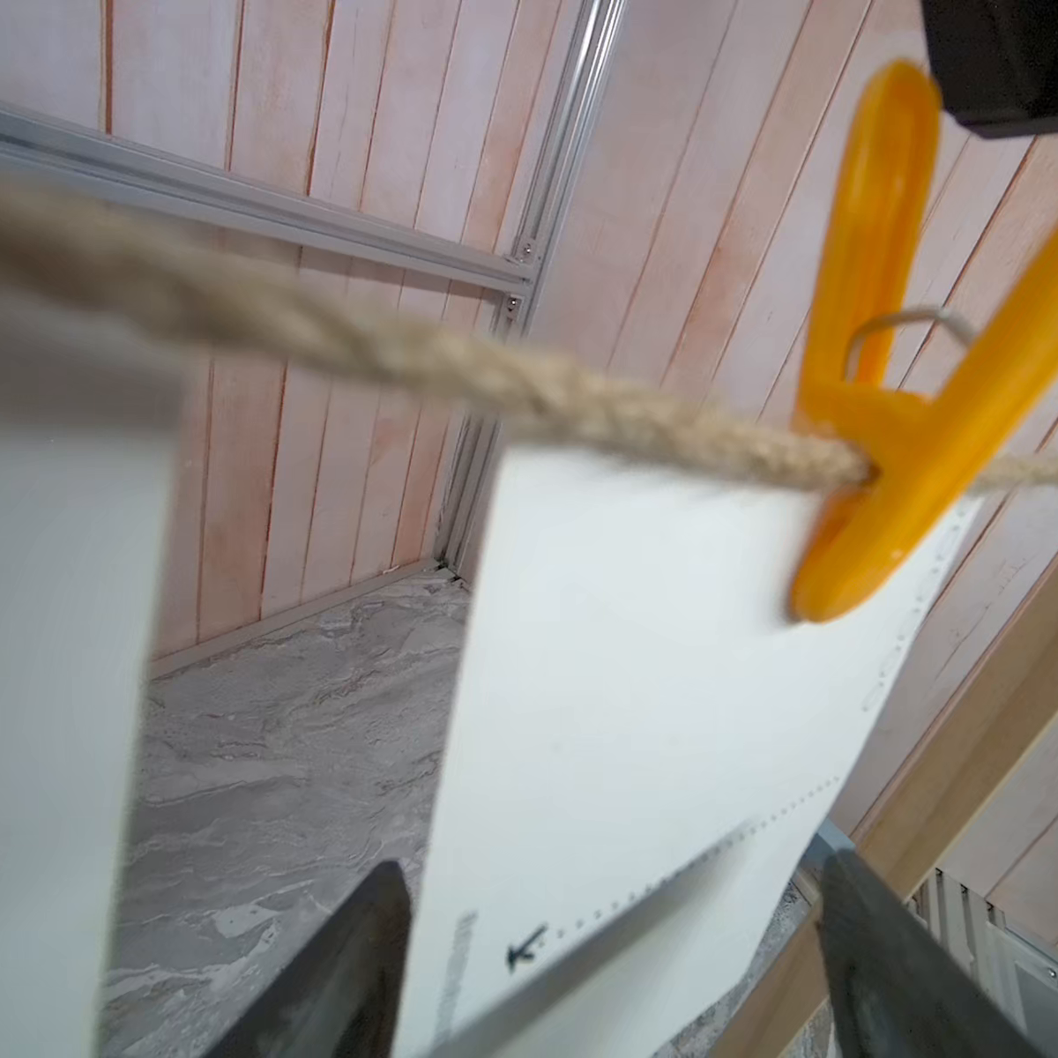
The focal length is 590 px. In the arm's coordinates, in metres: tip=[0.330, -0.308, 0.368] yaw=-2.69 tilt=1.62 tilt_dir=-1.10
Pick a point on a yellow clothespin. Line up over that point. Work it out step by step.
Yellow clothespin: at (928, 413)
Going straight down, the gripper lands at: (617, 876)
Offset right in the picture ≈ 0.009 m
Offset up in the picture ≈ -0.003 m
Picture right, in the arm's axes = (cos(yaw), sin(yaw)) = (cos(-2.69), sin(-2.69)) = (-0.900, -0.436)
Picture up, in the arm's axes = (-sin(yaw), cos(yaw)) = (0.436, -0.900)
Move = offset right × picture right + offset up × picture up = 0.009 × (-0.900, -0.436) + (-0.003) × (0.436, -0.900) = (-0.009, -0.001) m
Goal = tip + move = (0.330, -0.308) + (-0.009, -0.001) = (0.321, -0.309) m
Length of the move = √((-0.009)² + (-0.001)²) = 0.009 m
Lined up before the move (within 0.02 m)? 0.009 < 0.02, so yes
